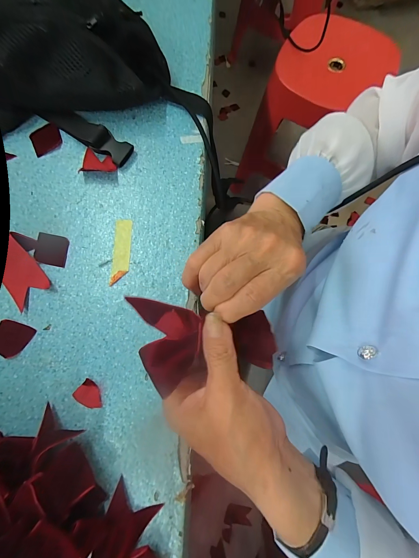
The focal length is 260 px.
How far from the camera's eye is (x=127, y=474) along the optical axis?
9.28 inches

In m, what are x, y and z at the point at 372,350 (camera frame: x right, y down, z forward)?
(0.109, 0.048, 0.176)

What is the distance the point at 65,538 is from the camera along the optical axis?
18.7cm

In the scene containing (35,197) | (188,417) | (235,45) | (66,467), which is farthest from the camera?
(235,45)

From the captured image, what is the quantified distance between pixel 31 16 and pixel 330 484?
18.56 inches

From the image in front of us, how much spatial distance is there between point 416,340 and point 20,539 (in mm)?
286

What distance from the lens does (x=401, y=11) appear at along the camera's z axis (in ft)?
4.19

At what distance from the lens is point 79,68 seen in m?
0.27

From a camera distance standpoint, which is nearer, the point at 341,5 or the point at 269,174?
the point at 269,174

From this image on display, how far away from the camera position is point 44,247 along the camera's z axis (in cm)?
28.0

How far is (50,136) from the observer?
0.31 meters

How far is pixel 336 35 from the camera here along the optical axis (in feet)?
2.11

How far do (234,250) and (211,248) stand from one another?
0.02 metres

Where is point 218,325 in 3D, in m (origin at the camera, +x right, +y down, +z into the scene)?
(0.006, 0.033, 0.186)

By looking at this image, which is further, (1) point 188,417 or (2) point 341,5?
(2) point 341,5

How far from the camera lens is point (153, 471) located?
0.24m

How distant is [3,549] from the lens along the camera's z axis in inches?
6.74

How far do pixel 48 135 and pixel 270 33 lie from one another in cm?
127.4

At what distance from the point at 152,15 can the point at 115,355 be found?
0.44 m

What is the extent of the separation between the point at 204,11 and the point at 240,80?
3.193ft

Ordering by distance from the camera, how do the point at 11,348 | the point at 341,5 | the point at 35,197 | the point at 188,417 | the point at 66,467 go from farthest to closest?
the point at 341,5, the point at 35,197, the point at 11,348, the point at 66,467, the point at 188,417

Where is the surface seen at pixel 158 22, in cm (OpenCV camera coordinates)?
(-6.8, -34.1, 34.9)

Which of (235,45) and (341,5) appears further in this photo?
(341,5)
